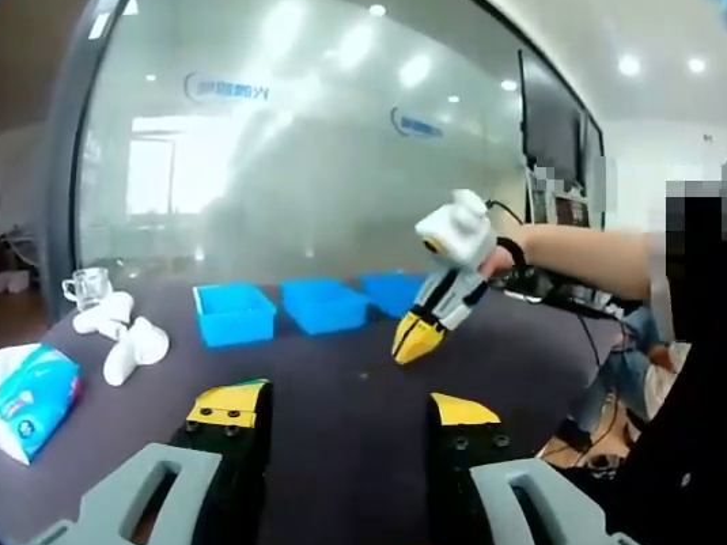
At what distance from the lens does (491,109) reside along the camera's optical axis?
43.96 inches

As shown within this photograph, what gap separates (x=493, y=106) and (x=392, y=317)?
47.18 inches

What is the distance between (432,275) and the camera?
0.361 m

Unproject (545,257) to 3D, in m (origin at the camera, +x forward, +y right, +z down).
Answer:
(0.306, 0.226, -0.017)

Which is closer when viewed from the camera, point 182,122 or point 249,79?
point 182,122

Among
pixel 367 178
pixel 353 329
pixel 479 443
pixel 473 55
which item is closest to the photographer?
pixel 479 443

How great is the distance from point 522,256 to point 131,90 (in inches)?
35.58

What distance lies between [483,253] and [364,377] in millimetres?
205

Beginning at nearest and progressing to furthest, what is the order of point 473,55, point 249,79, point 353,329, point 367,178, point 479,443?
point 479,443
point 353,329
point 249,79
point 367,178
point 473,55

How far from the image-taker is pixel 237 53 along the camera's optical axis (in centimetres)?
55.8

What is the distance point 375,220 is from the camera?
90.6cm

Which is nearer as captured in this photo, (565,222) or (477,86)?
(477,86)

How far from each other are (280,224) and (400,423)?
2.037 ft

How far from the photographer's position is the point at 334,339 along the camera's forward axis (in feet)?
1.475

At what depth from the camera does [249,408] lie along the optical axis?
8.1 cm

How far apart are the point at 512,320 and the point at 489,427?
1.862ft

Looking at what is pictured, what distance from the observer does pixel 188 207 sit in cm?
60.9

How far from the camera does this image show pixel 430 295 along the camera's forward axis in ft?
1.122

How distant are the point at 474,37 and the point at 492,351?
1.448 m

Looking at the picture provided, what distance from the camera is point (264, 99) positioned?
63.8 cm

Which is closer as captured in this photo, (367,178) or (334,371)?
(334,371)

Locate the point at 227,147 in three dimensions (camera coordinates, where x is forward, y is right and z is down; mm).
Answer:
(625, -342, -317)

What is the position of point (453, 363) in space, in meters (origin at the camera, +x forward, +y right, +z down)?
(0.387, 0.130, 0.131)
